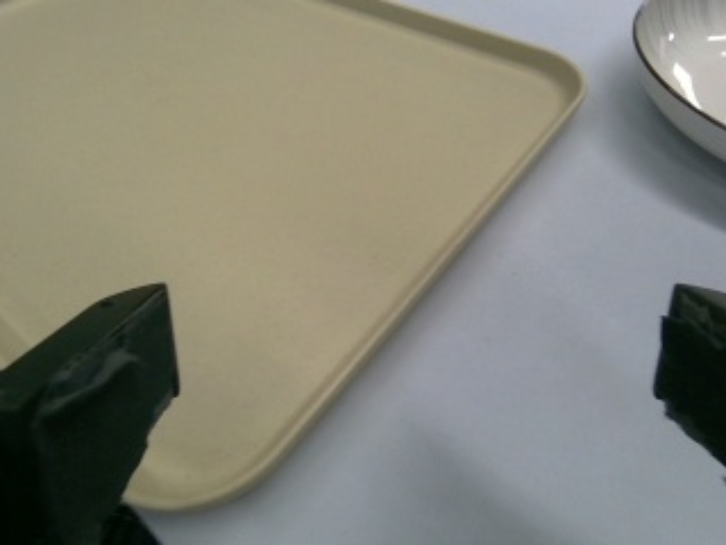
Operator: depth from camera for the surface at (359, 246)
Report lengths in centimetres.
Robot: 19.4
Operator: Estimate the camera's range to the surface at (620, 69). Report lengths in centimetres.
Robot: 26.4
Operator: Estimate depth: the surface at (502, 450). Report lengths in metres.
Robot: 0.145
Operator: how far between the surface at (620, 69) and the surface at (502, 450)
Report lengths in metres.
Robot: 0.225
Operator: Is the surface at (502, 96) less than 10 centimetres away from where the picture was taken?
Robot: No
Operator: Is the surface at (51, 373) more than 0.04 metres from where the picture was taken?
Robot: Yes
